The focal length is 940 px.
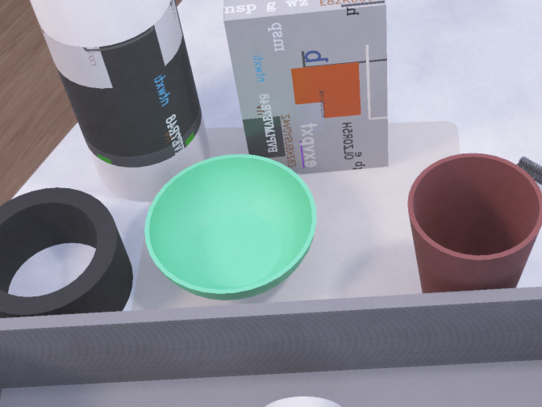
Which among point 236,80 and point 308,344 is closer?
point 308,344

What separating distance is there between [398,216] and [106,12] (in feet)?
0.816

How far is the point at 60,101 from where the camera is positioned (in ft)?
6.994

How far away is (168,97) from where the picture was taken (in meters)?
0.632

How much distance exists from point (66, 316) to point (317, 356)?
0.154m

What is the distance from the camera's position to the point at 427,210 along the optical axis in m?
0.576

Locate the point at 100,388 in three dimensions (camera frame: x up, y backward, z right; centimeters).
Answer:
(-11.9, -60.5, -11.0)

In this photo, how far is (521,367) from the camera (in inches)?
22.93

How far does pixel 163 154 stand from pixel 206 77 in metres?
0.133

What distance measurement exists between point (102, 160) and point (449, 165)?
0.254 metres

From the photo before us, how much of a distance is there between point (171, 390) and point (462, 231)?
213mm

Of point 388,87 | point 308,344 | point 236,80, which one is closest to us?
point 308,344

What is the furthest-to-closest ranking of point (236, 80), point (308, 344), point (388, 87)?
point (388, 87) → point (236, 80) → point (308, 344)

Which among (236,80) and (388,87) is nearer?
(236,80)

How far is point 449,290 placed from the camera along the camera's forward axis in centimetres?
55.5

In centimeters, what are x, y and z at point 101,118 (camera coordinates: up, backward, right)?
(5.7, -63.1, -11.4)

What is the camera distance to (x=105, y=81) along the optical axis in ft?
1.971

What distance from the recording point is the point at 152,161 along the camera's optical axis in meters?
0.665

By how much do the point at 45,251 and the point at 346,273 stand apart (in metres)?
0.219

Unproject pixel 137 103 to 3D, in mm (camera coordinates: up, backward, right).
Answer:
(66, -620, -88)

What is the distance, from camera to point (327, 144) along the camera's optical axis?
0.674m

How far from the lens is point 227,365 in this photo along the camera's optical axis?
0.589m
